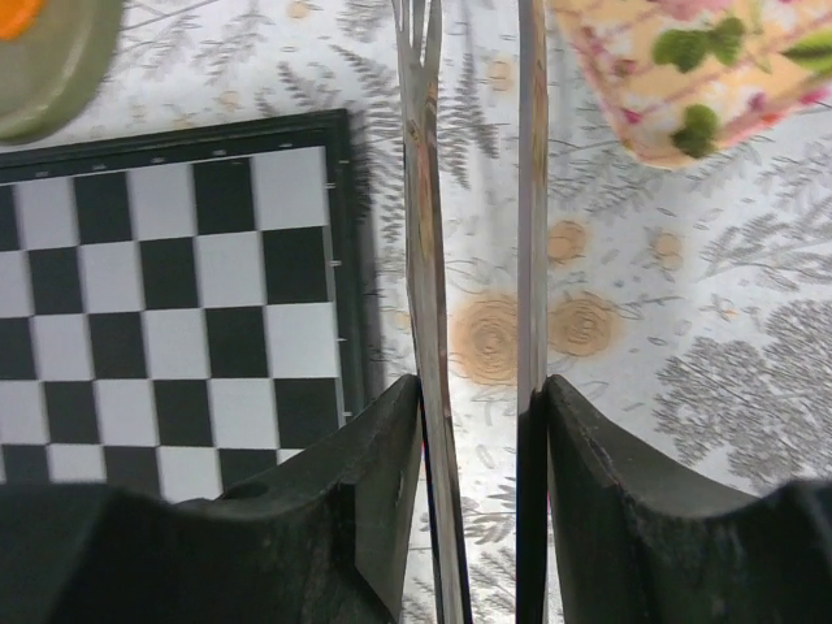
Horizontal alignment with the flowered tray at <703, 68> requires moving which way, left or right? right
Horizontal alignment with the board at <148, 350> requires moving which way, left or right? left
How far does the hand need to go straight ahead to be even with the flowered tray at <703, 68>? around 14.8 cm
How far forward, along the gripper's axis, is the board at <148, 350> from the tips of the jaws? around 8.9 cm
